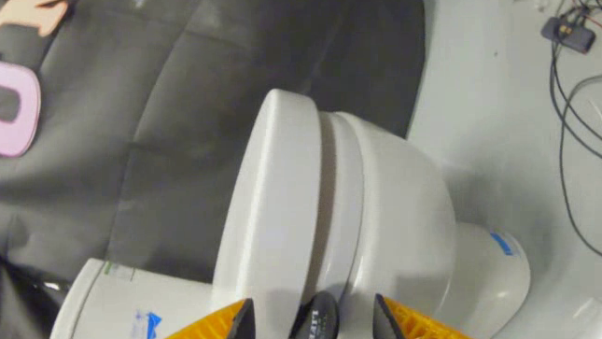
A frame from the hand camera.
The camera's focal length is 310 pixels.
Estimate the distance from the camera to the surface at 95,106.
Roughly 59.4 cm.

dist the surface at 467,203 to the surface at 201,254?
Roughly 63.6 cm.

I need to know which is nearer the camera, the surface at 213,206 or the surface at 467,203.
The surface at 467,203.

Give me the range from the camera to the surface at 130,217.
Roughly 66.7 cm.

